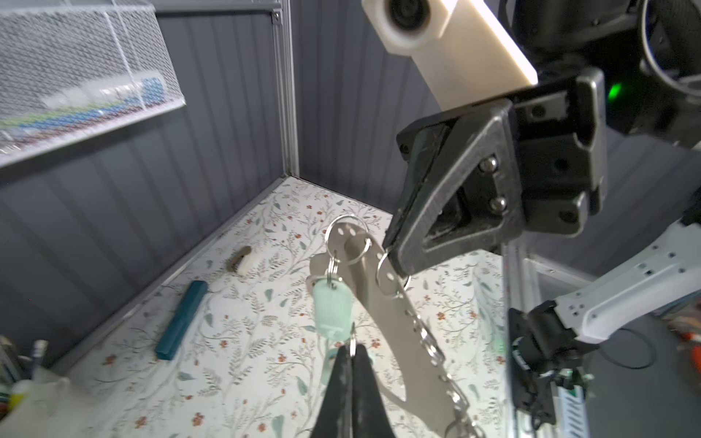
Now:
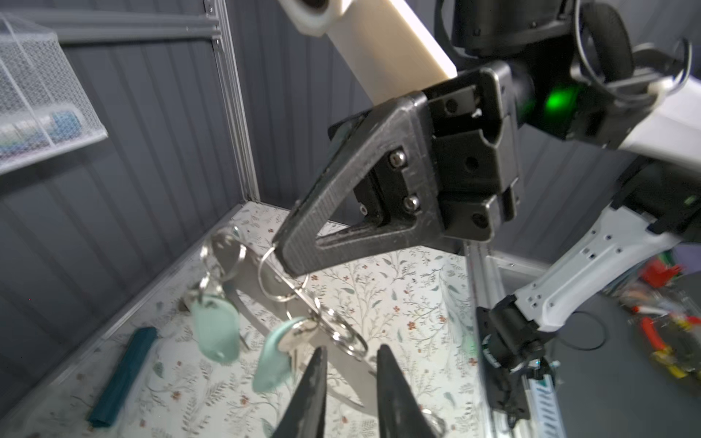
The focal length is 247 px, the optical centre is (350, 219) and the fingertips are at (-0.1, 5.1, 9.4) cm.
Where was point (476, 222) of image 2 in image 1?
[563, 218]
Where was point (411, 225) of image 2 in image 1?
[497, 223]
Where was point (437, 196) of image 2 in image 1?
[521, 196]
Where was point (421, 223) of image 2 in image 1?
[507, 221]
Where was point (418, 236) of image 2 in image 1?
[503, 233]
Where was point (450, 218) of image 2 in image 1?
[532, 215]
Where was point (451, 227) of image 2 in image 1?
[533, 223]
